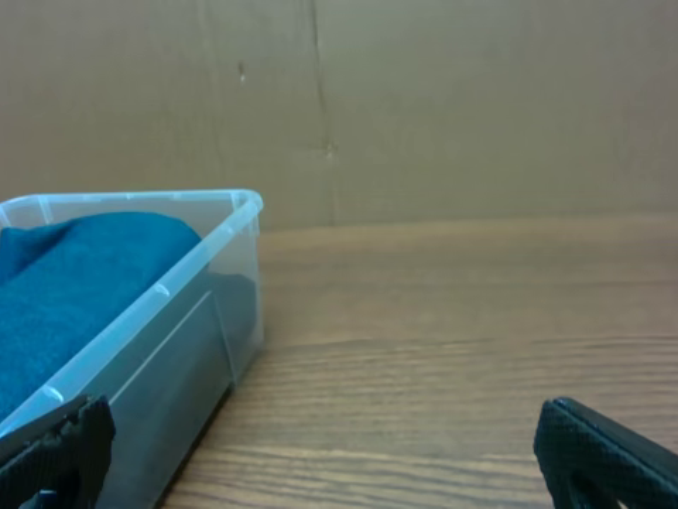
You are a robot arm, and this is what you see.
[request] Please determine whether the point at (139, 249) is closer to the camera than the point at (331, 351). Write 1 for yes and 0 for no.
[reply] 1
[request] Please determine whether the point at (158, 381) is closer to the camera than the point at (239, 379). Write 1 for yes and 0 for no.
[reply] 1
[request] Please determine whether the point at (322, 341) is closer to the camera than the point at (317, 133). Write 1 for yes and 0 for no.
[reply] 1
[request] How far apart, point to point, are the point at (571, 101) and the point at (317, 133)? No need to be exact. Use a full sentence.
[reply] The actual distance between the point at (571, 101) and the point at (317, 133) is close to 32 centimetres.
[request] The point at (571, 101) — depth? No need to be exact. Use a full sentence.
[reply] The camera's distance to the point at (571, 101) comes out to 57 centimetres.
